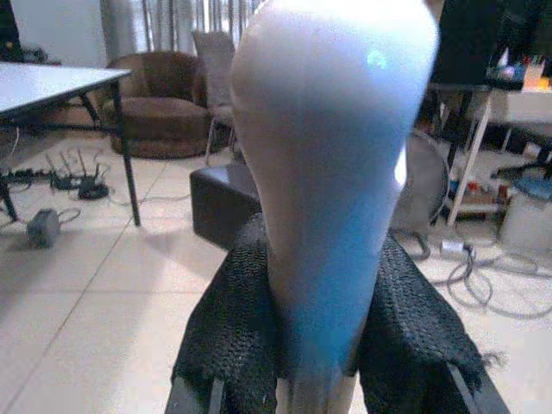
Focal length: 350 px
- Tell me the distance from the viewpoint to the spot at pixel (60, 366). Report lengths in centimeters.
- 90.1 centimeters
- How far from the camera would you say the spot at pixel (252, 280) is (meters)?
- 0.064 meters
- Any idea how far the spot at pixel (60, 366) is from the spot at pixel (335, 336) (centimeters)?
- 108.2 centimeters
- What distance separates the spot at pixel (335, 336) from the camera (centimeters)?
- 6.2 centimeters
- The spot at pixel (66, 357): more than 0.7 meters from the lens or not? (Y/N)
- Y
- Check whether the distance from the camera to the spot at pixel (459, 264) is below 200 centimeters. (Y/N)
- Y
